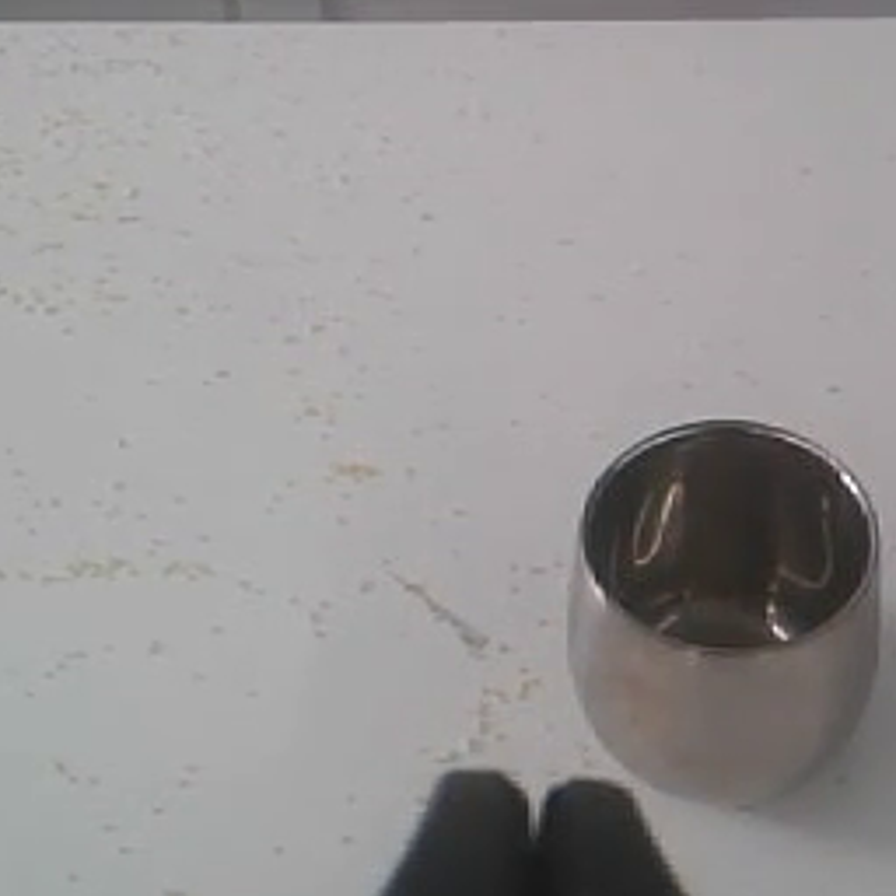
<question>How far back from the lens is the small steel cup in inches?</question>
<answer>It's about 17.4 inches away.</answer>
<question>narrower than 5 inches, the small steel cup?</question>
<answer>yes</answer>
